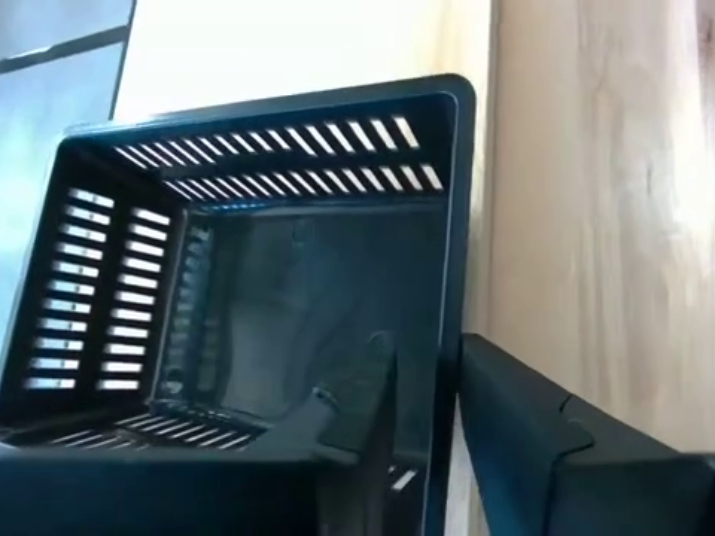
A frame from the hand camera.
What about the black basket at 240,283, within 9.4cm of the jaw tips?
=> No.
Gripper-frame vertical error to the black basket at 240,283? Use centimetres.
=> down by 2.0
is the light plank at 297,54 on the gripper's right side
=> No.
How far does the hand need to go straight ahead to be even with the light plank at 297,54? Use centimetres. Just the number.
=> 16.4
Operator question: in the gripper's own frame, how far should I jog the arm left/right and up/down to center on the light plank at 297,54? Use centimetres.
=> left by 5.7 and up by 7.6
